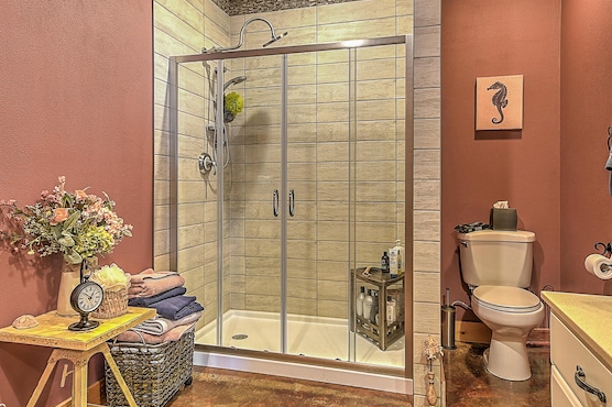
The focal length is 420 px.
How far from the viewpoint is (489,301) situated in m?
2.59

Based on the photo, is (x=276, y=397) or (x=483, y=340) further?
(x=483, y=340)

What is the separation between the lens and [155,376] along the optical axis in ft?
6.89

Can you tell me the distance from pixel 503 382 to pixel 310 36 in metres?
2.93

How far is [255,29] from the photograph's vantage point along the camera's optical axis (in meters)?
3.68

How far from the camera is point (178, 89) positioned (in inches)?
111

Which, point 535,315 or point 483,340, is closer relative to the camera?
point 535,315

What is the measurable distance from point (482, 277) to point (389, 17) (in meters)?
2.15

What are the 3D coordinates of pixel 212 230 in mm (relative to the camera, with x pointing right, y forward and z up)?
(-652, 2960, -188)

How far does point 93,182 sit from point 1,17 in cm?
82

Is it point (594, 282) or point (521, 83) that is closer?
point (594, 282)

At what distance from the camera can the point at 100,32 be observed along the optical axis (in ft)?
7.19

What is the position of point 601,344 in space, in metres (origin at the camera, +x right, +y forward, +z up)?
(0.77, 1.12, -0.37)

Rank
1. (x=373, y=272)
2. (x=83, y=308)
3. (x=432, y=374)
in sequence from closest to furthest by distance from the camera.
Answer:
(x=83, y=308)
(x=432, y=374)
(x=373, y=272)

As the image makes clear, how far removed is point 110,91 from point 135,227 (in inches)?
31.2

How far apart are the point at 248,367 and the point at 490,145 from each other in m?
2.34

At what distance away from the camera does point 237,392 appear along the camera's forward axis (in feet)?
7.88

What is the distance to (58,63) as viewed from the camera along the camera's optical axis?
194 cm

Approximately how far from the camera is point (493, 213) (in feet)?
10.2

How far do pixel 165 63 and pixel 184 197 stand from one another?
0.90 metres

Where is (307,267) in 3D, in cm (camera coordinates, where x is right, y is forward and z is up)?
(1, 296, -45)

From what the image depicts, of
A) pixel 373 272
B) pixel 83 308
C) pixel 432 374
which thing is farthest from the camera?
pixel 373 272

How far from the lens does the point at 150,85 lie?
2613 millimetres
